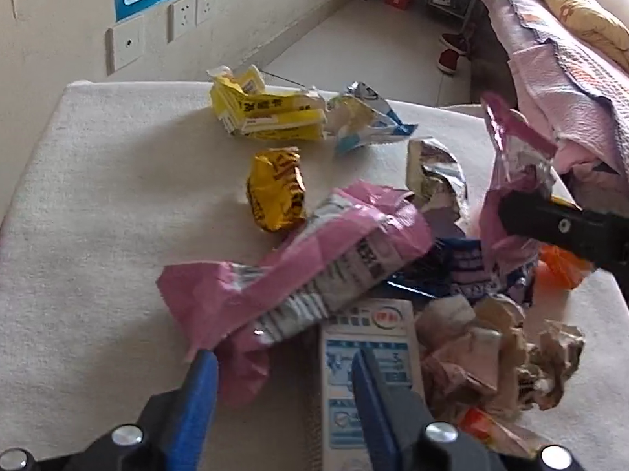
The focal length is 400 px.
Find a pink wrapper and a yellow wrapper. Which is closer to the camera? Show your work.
Pink wrapper: pixel (233, 309), depth ≈ 17.0 cm
Yellow wrapper: pixel (274, 184), depth ≈ 24.7 cm
Compare the depths: 17.0 < 24.7
Closer: pink wrapper
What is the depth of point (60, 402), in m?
0.175
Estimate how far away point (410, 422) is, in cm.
8.1
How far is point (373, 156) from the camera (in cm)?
33.0
